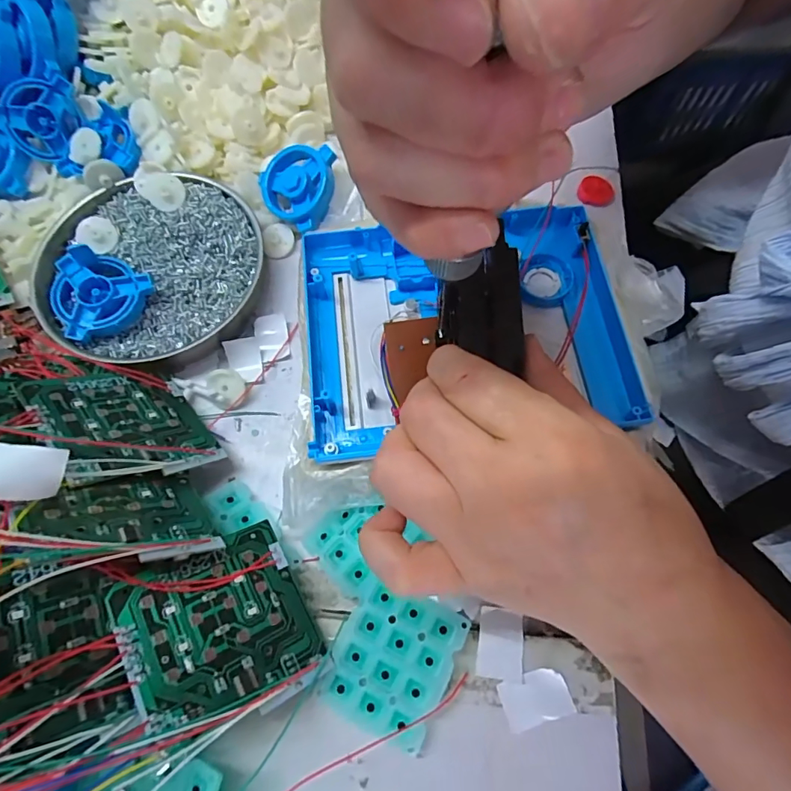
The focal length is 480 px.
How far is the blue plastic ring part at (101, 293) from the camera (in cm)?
28.8
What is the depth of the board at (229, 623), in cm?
20.5
